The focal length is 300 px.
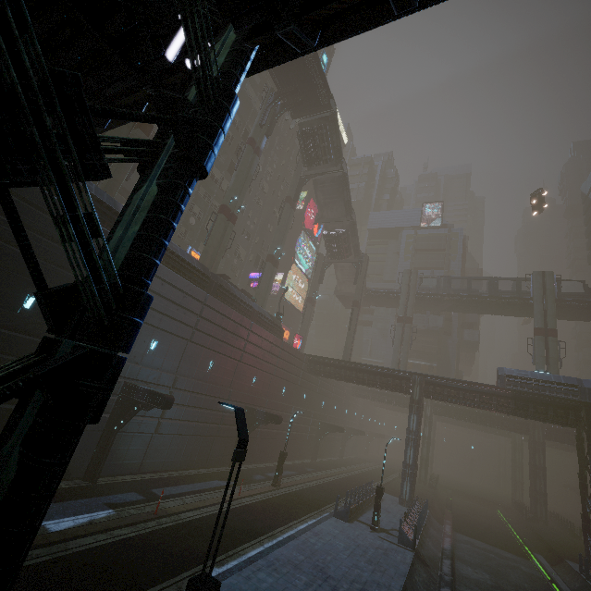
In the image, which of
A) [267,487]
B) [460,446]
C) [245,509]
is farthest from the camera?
[460,446]

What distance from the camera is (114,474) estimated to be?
16603mm

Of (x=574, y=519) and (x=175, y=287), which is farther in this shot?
(x=574, y=519)

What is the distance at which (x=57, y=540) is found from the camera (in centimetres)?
981

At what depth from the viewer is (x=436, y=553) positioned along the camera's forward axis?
20572 millimetres

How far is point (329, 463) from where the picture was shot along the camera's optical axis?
3995cm

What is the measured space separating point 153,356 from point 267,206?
3289 cm

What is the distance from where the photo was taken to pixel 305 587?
10.9 m

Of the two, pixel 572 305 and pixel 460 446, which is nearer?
pixel 572 305

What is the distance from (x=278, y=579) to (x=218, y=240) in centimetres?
2438

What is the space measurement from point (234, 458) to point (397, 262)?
67.5m

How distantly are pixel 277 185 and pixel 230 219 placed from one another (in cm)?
2025

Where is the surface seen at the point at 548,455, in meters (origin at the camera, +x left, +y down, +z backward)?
(-56.80, 35.81, -66.34)

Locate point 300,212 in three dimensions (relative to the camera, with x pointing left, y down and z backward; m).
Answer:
(-0.89, -15.71, -55.77)

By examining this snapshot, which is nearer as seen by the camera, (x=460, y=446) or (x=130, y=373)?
(x=130, y=373)

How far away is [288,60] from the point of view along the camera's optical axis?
5.74 meters

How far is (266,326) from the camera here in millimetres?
29447

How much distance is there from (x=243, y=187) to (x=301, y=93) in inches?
517

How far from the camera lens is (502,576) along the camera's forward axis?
20.0m

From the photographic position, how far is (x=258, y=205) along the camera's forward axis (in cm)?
4488

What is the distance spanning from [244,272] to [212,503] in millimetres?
29690

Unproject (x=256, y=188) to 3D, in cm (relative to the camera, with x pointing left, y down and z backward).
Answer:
(577, -1601, -4410)

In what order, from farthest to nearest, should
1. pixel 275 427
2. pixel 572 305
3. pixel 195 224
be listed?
pixel 572 305 → pixel 195 224 → pixel 275 427
